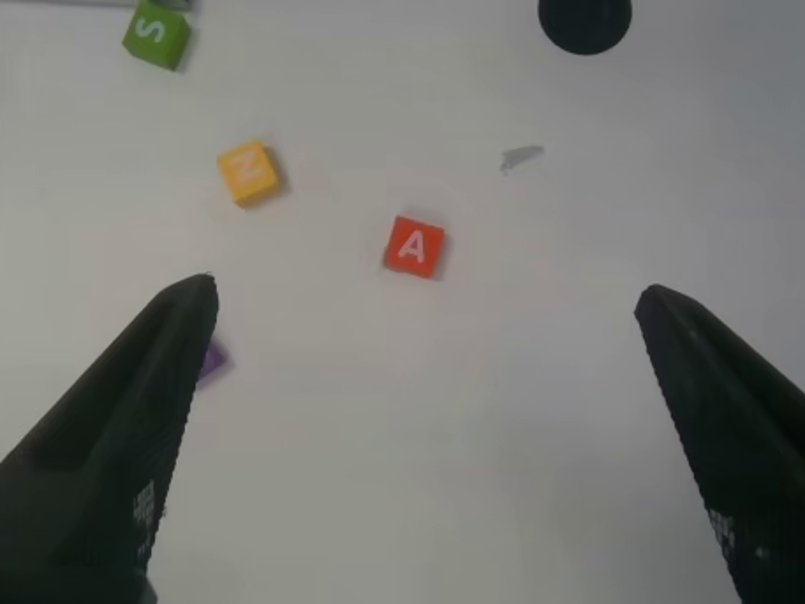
If a hook dragged the yellow tile at pixel 247,168 horizontally until it reached the nearer side edge of the picture, would it move left or right?
(A) right
(B) left
B
With y measured upward from the image's bottom edge, is the y of the yellow tile at pixel 247,168 greater than the y of the green tile at pixel 157,36?
(A) no
(B) yes
A
If a printed copy of the photo were rotated by 180 degrees twice, where would the green tile at pixel 157,36 be, left or right?
(A) left
(B) right
A
